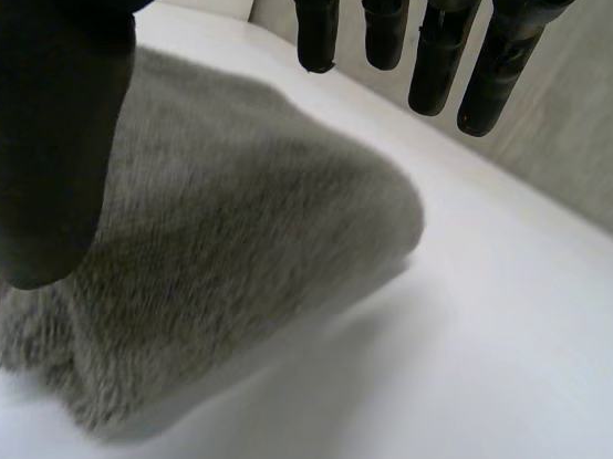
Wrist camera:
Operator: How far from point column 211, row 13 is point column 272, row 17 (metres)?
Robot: 0.120 metres
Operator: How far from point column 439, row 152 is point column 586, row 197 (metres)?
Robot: 0.196 metres
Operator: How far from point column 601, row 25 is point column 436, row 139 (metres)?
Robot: 0.234 metres
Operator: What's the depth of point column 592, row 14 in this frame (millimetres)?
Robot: 529 millimetres
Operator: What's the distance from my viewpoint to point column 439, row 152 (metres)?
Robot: 0.612 metres
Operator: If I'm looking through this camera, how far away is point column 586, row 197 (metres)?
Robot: 0.569 metres
